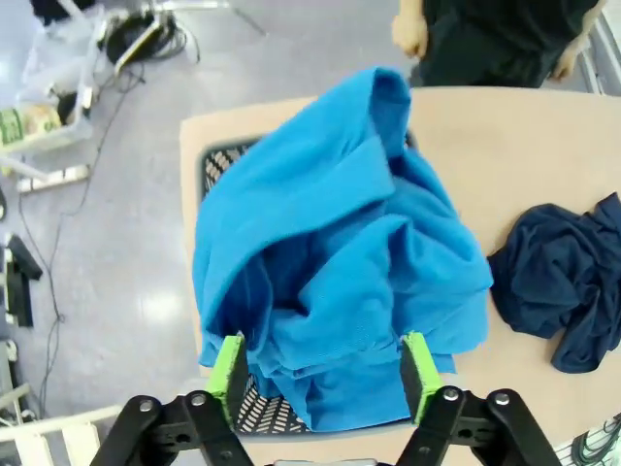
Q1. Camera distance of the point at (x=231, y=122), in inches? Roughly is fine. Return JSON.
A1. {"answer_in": 19}

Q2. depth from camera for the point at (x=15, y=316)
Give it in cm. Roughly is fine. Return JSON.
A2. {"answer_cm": 132}

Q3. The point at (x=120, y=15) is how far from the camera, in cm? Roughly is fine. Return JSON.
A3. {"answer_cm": 146}

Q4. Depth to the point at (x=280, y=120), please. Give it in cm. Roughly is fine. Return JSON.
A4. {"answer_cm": 47}

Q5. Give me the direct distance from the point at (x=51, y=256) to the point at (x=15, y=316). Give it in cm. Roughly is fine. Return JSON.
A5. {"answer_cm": 45}

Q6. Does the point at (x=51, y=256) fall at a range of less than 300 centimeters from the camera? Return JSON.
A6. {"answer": true}

